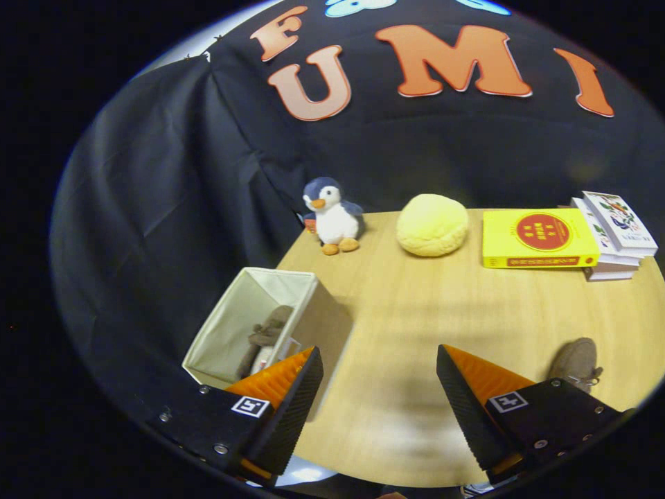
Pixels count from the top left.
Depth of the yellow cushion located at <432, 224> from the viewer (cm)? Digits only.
43.0
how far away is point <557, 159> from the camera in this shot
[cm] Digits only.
33.1
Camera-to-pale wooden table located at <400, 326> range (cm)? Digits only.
38.9
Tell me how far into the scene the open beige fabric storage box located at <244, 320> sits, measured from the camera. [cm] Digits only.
43.1
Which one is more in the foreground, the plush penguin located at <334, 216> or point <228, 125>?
plush penguin located at <334, 216>
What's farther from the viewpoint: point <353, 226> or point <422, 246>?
point <353, 226>
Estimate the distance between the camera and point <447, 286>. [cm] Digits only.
41.0
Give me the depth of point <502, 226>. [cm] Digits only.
41.2
